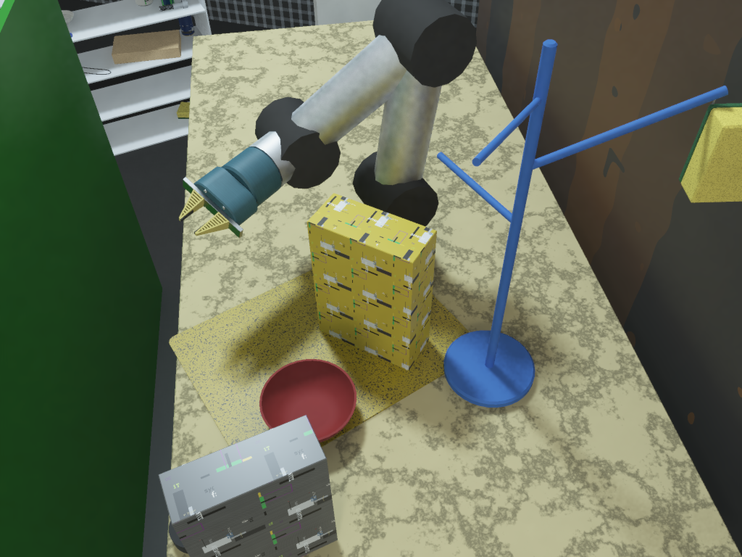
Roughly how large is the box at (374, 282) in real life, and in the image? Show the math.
Actual size ≈ 17.7 cm
Endpoints: (310, 259), (431, 303)
Size in the image = sqrt((431 - 310)^2 + (303 - 259)^2) = 129 px
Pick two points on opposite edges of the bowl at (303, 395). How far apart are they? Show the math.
Actual size ≈ 12.7 cm
Endpoints: (265, 385), (354, 409)
Size in the image = sqrt((354 - 265)^2 + (409 - 385)^2) = 92 px
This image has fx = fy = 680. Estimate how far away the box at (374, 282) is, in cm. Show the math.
Distance = focal length * actual size / size in the image = 680 * 17.7 / 129 = 93.3 cm
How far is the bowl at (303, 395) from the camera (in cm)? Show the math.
Distance = focal length * actual size / size in the image = 680 * 12.7 / 92 = 93.9 cm
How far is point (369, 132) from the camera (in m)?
1.390
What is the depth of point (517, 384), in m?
0.947
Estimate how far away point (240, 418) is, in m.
0.934
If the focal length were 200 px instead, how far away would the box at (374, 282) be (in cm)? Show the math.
Distance = focal length * actual size / size in the image = 200 * 17.7 / 129 = 27.4 cm
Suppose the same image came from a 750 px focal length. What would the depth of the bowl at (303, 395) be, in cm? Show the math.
Distance = focal length * actual size / size in the image = 750 * 12.7 / 92 = 103.5 cm
